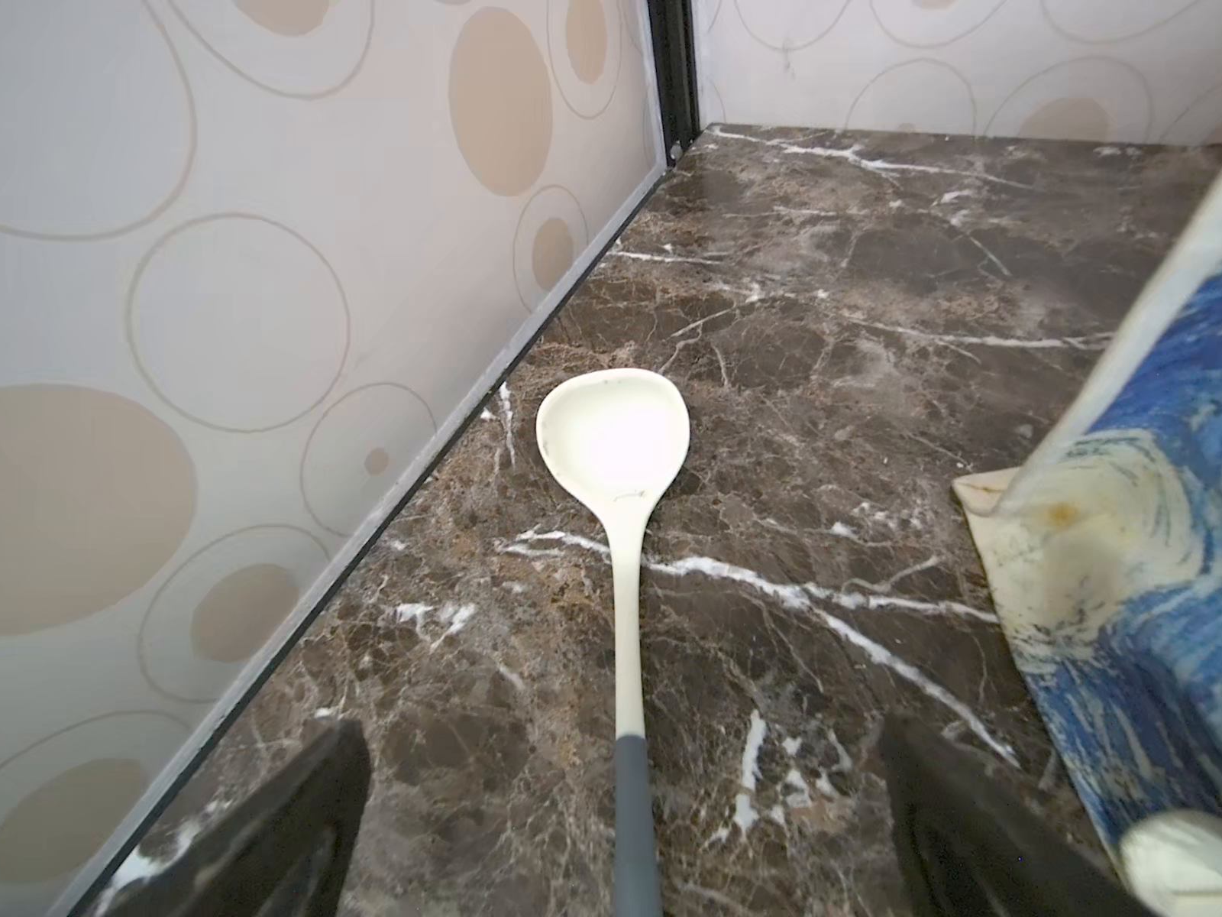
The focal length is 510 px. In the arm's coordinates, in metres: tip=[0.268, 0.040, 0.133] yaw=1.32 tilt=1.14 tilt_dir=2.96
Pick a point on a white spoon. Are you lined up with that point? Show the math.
White spoon: pixel (613, 432)
Spot straight below the gripper: (679, 819)
Gap right in the picture ≈ -0.020 m
Gap up in the picture ≈ 0.158 m
Picture right, in the arm's axes = (cos(yaw), sin(yaw)) = (cos(1.32), sin(1.32)) = (0.248, 0.969)
Picture up, in the arm's axes = (-sin(yaw), cos(yaw)) = (-0.969, 0.248)
Move = gap right × picture right + gap up × picture up = -0.020 × (0.248, 0.969) + 0.158 × (-0.969, 0.248) = (-0.158, 0.020) m
Target = tip + move = (0.268, 0.040) + (-0.158, 0.020) = (0.110, 0.060) m
Distance to move = √((-0.158)² + 0.020²) = 0.159 m
Lined up (within 0.02 m)? 0.159 ≥ 0.02, so no
